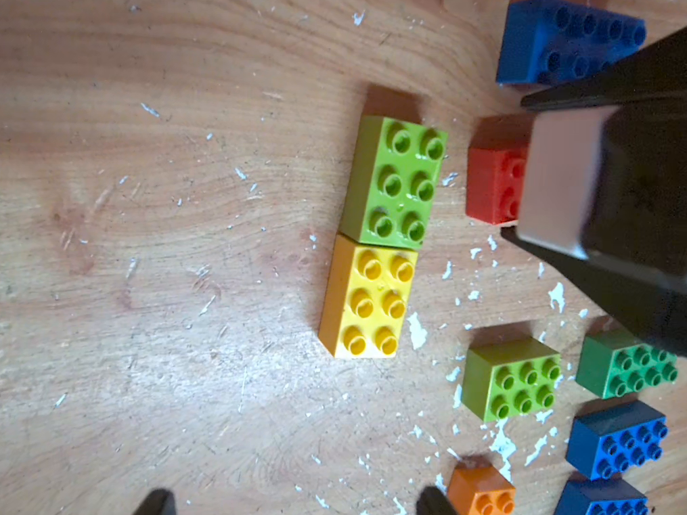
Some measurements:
What gripper opening do I need for the yellow studded plastic brick at <371, 274>? Answer in m. Roughly is fine.
=> Approx. 0.04 meters
Find the depth of the lime-green studded plastic brick at <398, 150>. Answer in m. Roughly is fine.
=> Approx. 0.18 meters
width of the lime-green studded plastic brick at <398, 150>? Answer in m. Roughly is fine.
=> Approx. 0.04 meters
What depth would a depth sensor at the camera report for the blue two-by-four plastic brick at <614, 440>? Answer in m. Roughly is fine.
=> Approx. 0.29 meters
Give the depth of the yellow studded plastic brick at <371, 274> relative to the camera. Answer in m. Roughly is fine.
=> Approx. 0.19 meters
